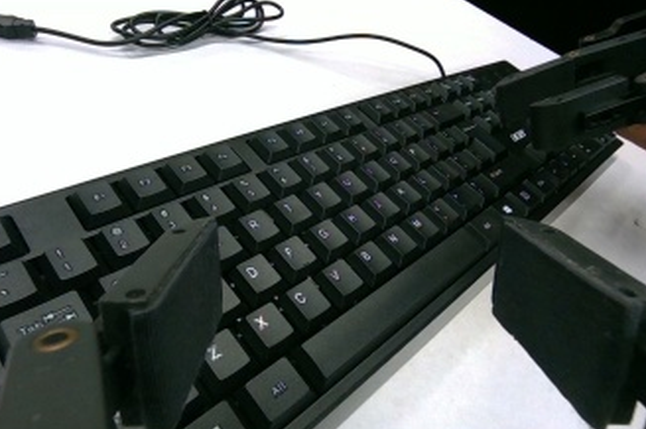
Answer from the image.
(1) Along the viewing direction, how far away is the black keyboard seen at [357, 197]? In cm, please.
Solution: around 20.4 centimetres
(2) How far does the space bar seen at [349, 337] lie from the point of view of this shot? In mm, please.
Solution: around 154 millimetres
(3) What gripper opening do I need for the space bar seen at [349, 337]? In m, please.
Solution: around 0.015 metres
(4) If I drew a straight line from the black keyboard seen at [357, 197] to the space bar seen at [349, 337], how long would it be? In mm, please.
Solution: around 73 millimetres
